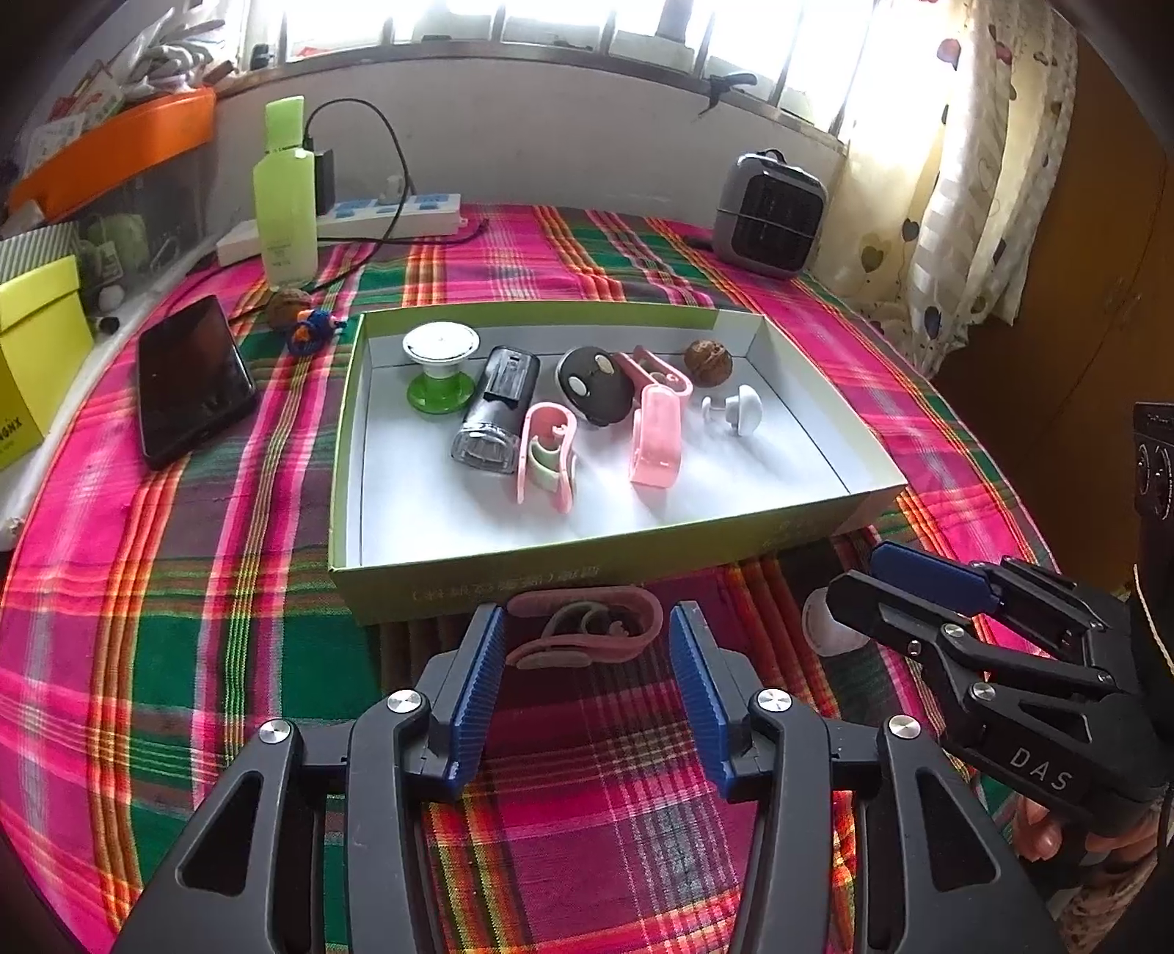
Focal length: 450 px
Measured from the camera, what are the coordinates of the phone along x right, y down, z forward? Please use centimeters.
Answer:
-19.4, -5.8, 17.7
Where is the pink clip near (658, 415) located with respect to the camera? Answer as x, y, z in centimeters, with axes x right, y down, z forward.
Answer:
3.1, -3.5, 18.9
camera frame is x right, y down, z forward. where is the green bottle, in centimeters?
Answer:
-20.9, -22.2, 19.8
